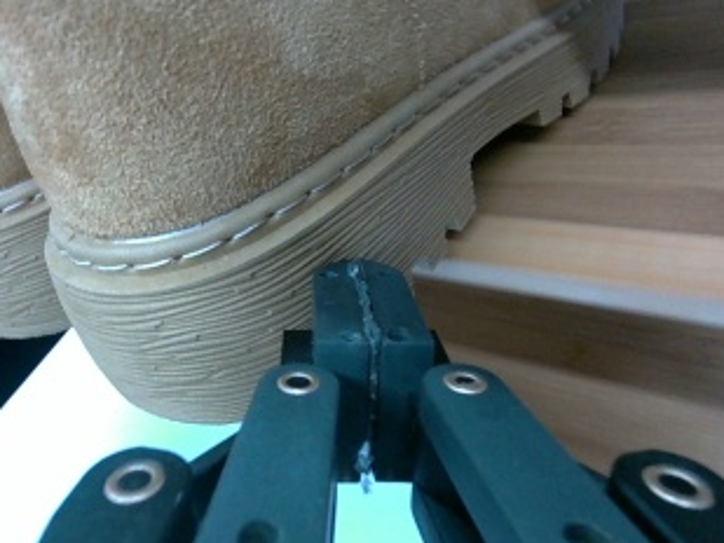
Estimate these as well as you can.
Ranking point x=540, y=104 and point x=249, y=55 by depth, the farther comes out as point x=540, y=104.
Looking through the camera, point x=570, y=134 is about 18.3 cm away.
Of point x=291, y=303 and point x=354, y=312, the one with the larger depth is point x=291, y=303.
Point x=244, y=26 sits 10.5 cm from the camera.
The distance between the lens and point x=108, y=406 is 41.1 cm.
